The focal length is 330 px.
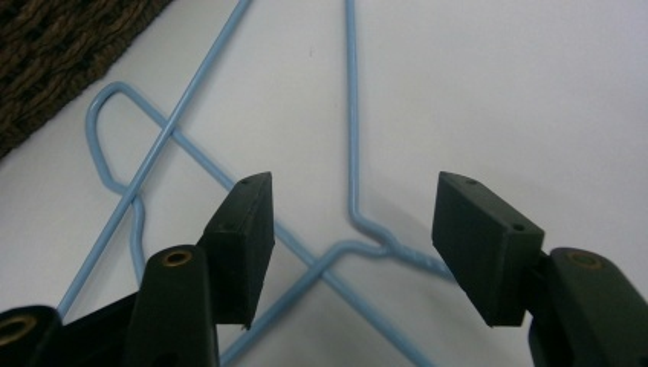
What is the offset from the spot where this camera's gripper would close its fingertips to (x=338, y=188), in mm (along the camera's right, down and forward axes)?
(-2, -4, 32)

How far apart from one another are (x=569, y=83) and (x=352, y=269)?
12.3 cm

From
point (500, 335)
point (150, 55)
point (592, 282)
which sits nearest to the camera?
point (592, 282)

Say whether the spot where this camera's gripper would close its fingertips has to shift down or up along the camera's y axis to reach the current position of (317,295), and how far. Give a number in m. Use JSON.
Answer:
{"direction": "down", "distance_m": 0.039}

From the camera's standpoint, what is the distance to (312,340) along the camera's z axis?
13.0cm

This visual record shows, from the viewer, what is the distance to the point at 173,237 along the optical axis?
0.150m

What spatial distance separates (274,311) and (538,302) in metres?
0.096

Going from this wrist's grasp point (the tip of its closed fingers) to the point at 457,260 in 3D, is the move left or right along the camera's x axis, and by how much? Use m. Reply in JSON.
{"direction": "right", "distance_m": 0.026}

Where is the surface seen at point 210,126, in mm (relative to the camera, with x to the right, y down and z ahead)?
(-55, -28, 163)

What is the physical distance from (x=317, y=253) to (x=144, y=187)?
90 mm

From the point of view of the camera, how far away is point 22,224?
0.536 ft

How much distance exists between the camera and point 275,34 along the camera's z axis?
0.565 ft

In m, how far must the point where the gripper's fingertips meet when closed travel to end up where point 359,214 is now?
0.029

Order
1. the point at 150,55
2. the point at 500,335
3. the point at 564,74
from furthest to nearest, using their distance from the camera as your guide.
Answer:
1. the point at 150,55
2. the point at 564,74
3. the point at 500,335

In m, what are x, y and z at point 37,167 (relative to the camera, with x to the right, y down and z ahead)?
(-0.148, -0.008, 0.171)

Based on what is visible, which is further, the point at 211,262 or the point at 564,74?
the point at 564,74

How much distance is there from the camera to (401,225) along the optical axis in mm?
136

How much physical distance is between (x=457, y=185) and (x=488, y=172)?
0.059m

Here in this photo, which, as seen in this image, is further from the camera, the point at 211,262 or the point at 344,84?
the point at 344,84

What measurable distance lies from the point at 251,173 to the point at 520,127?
119 millimetres

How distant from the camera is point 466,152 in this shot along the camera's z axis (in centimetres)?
14.1

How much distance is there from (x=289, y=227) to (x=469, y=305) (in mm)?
77

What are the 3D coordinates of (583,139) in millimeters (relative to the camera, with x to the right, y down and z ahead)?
(106, -18, 135)

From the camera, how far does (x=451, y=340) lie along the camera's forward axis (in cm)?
12.2

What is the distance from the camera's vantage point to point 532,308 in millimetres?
68

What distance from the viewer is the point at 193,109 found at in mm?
167
